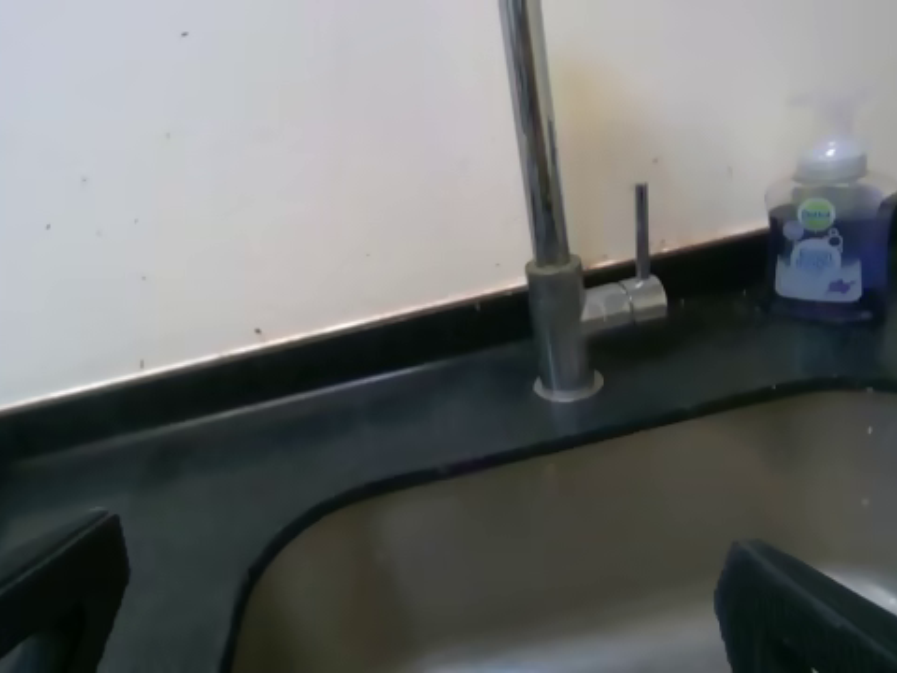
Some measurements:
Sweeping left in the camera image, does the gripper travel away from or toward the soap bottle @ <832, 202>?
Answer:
Away from.
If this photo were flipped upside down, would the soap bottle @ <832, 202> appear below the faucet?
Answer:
Yes.
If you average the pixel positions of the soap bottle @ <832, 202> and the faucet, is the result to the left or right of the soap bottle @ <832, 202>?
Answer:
Left.
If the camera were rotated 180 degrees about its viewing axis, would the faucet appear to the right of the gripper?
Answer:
No.
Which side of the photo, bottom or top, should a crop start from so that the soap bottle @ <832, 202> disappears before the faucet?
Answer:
Top.
